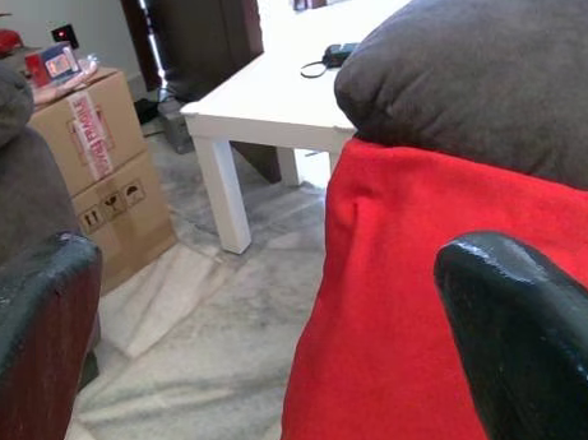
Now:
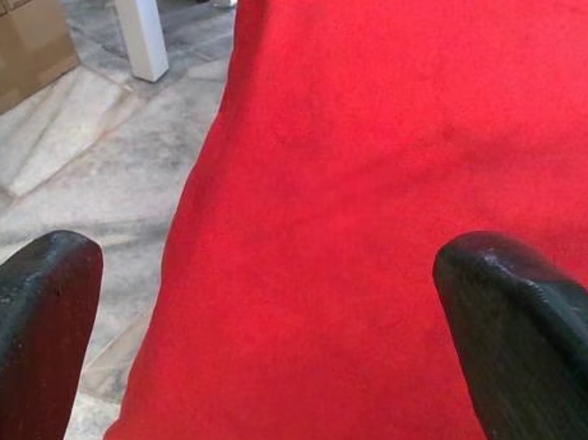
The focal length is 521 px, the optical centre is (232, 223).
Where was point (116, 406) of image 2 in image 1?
out of view
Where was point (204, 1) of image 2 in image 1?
[276, 182]
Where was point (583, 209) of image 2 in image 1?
hidden
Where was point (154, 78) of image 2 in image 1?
[240, 250]
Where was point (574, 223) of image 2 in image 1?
hidden
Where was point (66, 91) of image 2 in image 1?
[169, 265]
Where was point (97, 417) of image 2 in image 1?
out of view
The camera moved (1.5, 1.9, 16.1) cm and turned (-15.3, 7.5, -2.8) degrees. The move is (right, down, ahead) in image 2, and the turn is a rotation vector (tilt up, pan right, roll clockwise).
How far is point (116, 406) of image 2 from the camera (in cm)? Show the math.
Match in image 1: out of view, so can't triangulate
Depth by eye ≈ 59.4 cm
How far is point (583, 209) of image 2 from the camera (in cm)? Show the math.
Match in image 1: hidden, so can't triangulate
Depth by eye ≈ 20.2 cm
